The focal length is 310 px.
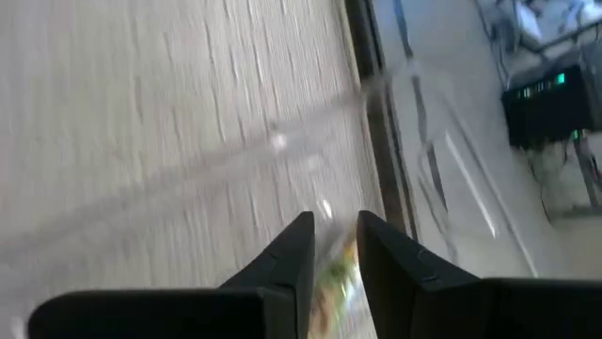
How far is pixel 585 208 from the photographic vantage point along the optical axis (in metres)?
2.307

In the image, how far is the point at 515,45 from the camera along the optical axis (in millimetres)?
2657

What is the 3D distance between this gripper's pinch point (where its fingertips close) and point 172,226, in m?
0.120

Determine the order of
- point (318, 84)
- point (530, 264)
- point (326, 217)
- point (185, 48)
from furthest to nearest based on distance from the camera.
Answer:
point (530, 264), point (318, 84), point (326, 217), point (185, 48)

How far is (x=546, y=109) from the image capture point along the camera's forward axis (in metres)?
2.179

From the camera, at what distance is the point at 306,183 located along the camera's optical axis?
245 mm

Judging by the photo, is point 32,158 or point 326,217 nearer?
point 32,158

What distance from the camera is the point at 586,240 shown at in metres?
2.623

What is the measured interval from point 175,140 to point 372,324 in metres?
0.206

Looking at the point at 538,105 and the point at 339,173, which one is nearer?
the point at 339,173

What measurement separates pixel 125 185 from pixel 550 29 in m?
3.623

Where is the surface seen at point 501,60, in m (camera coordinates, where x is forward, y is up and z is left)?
(2.577, 0.945, -1.689)

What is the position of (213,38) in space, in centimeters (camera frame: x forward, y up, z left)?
(23.0, 10.1, 6.9)

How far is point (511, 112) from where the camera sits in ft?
7.786

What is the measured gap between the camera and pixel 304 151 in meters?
0.251

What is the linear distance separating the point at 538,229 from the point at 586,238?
0.797 metres

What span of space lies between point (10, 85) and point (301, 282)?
19.3 centimetres

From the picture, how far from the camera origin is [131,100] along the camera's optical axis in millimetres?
189

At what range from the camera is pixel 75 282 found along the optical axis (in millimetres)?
156

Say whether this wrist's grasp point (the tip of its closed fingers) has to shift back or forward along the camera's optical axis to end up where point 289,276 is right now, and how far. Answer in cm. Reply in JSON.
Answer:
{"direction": "back", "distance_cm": 4.7}

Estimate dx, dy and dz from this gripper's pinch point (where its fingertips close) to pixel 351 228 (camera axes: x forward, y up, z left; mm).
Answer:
(147, -29, -29)

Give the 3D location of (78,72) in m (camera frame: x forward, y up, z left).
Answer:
(0.177, 0.058, 0.133)

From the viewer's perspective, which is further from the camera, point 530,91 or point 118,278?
point 530,91

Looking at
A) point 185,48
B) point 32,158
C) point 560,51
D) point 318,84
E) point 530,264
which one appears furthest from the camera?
point 560,51

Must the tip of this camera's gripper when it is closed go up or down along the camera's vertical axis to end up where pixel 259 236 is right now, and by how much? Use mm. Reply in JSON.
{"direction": "down", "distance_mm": 27}

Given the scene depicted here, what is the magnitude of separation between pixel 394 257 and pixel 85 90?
0.645 ft

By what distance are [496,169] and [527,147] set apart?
419mm
